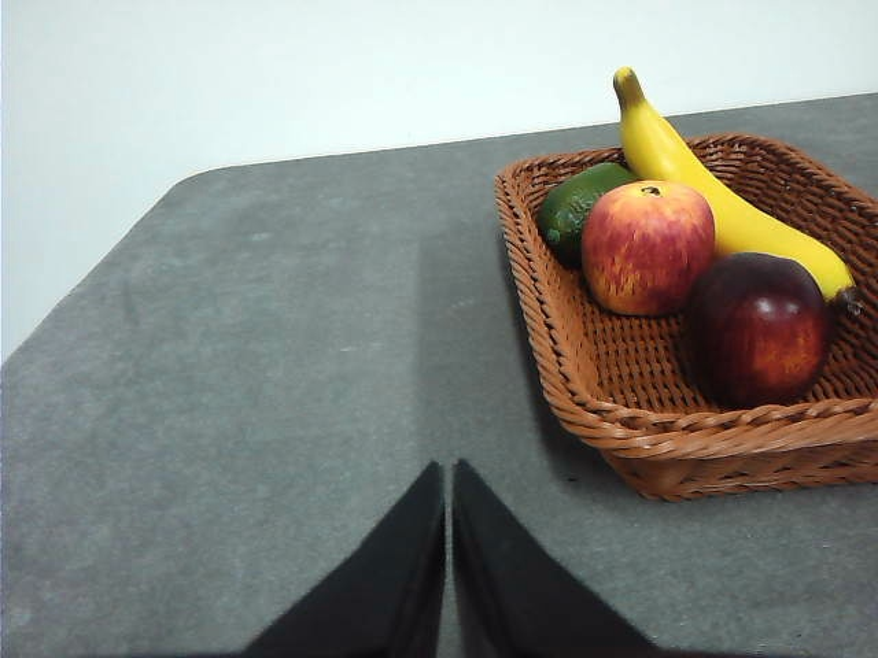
dist the dark green fruit at column 565, row 209 to the red-orange apple-like fruit at column 648, row 236 (centimetres):
7.7
depth reading for the woven brown wicker basket (centimetres):
31.5
which nearer the red-orange apple-like fruit at column 648, row 236 or the dark green fruit at column 565, row 209:
red-orange apple-like fruit
width (the red-orange apple-like fruit at column 648, row 236) (centimetres):
6.7
Euclidean the long yellow banana at column 656, row 151–the woven brown wicker basket at column 613, row 370 (centimetres):
16.0
